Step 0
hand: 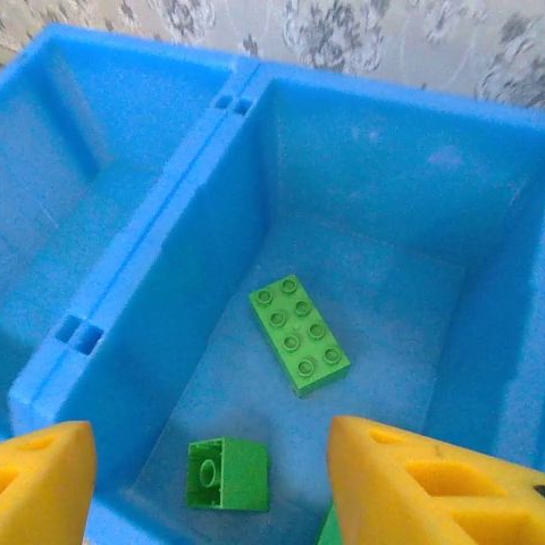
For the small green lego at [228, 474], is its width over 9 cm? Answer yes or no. no
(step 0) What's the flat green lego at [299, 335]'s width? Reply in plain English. Side to side, the width of the flat green lego at [299, 335] is about 3.3 cm.
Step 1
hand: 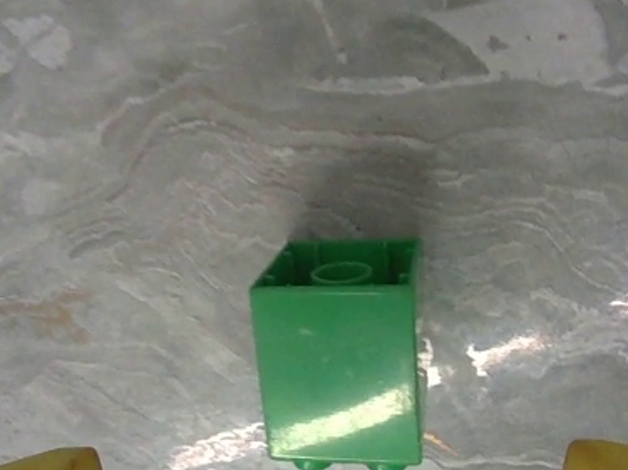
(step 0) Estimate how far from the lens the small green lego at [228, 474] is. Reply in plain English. Along the camera's viewing axis, the small green lego at [228, 474] is 21.0 cm out.
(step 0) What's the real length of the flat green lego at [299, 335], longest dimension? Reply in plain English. The actual length of the flat green lego at [299, 335] is close to 6.5 cm.
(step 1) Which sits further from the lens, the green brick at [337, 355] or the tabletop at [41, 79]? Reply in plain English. Checking the tabletop at [41, 79] against the green brick at [337, 355], the farther from the camera turns out to be the tabletop.
